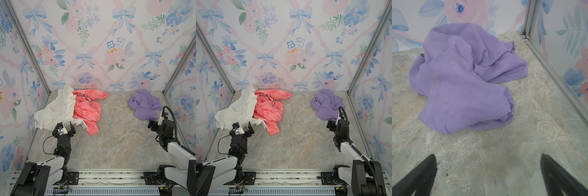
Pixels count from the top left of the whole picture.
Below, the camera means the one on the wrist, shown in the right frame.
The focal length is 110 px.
The distance separating the cloth at [465, 81] from the fingertips is 5.3 inches.
